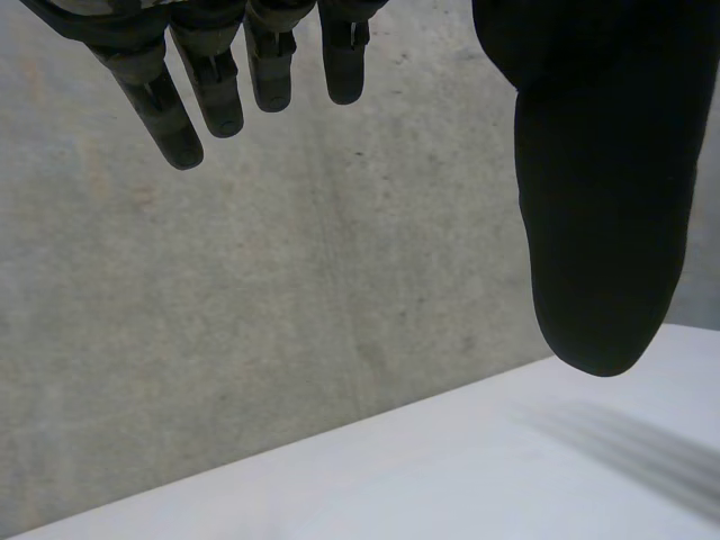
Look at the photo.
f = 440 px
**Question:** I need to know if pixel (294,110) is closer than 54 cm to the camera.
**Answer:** nope

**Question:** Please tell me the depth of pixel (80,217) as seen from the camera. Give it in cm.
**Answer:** 58.8 cm

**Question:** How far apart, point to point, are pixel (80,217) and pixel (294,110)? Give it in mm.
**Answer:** 335 mm

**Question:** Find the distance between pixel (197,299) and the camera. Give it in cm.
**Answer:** 63.9 cm

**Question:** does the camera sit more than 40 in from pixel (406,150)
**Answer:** nope

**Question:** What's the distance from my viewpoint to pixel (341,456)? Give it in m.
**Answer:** 0.622 m

